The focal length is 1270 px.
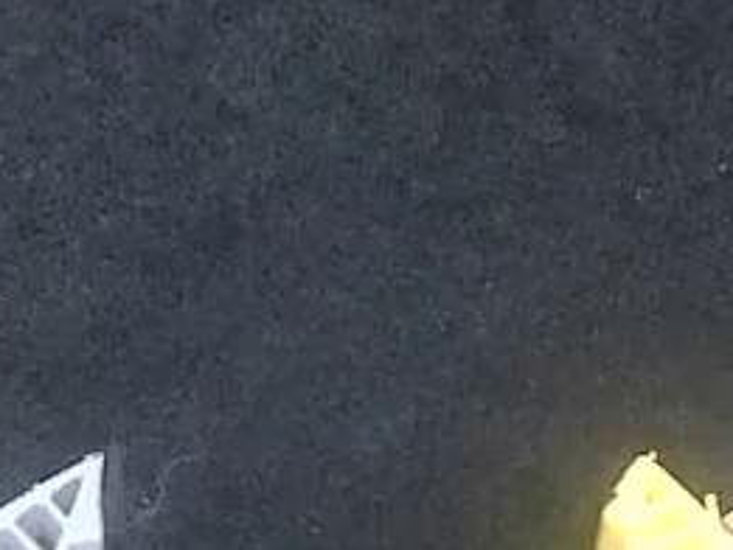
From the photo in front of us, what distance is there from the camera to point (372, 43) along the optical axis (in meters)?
0.176

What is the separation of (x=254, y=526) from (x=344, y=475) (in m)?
0.014

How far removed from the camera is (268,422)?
0.536 ft

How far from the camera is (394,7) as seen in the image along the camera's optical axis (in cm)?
17.8

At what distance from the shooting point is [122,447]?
157mm

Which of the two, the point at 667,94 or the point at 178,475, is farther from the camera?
the point at 667,94

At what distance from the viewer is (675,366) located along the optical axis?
183mm

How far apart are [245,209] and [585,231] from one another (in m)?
0.049

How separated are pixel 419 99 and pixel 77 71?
4.7cm

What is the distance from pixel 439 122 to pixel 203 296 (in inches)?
1.63

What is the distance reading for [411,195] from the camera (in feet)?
0.573

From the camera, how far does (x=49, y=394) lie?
6.11 inches

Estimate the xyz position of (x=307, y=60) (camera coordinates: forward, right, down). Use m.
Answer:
(0.173, -0.008, -0.029)

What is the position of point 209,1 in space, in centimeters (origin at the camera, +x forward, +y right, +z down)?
(17.0, -2.1, -3.6)

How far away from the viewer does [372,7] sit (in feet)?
0.582

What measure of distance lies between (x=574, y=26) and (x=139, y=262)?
7.2cm

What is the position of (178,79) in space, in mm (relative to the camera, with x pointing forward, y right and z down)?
(167, -25, -26)

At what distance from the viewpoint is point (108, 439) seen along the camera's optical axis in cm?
15.7

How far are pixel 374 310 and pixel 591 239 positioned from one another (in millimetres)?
34
